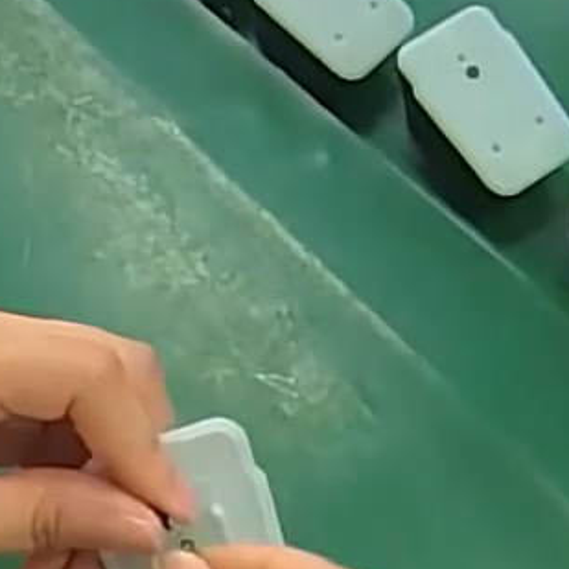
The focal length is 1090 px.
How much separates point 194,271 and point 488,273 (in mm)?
108

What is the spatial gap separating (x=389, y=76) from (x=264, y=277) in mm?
98

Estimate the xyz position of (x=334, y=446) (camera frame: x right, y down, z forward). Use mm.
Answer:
(17, 56, 371)

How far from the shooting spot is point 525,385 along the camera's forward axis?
0.394 m

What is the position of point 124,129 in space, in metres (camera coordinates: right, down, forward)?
(-0.063, -0.060, 0.431)

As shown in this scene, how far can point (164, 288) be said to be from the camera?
1.322ft

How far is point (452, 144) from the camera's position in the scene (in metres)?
0.408

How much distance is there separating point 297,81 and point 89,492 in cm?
23.4

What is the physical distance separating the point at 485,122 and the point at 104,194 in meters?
0.145

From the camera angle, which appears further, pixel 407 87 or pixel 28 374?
pixel 407 87

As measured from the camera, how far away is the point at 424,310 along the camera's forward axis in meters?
0.404

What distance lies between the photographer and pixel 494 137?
396 mm

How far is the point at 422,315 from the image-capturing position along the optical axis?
40.4cm

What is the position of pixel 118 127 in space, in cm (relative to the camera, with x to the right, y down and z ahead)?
(-6.5, -6.1, 43.1)

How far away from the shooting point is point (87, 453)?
0.855 feet

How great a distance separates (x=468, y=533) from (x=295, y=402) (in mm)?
73

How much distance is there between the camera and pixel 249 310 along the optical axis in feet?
1.300

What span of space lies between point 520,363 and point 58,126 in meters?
0.201

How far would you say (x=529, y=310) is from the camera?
39.7 cm

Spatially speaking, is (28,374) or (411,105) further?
(411,105)

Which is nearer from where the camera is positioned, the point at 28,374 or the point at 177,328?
the point at 28,374
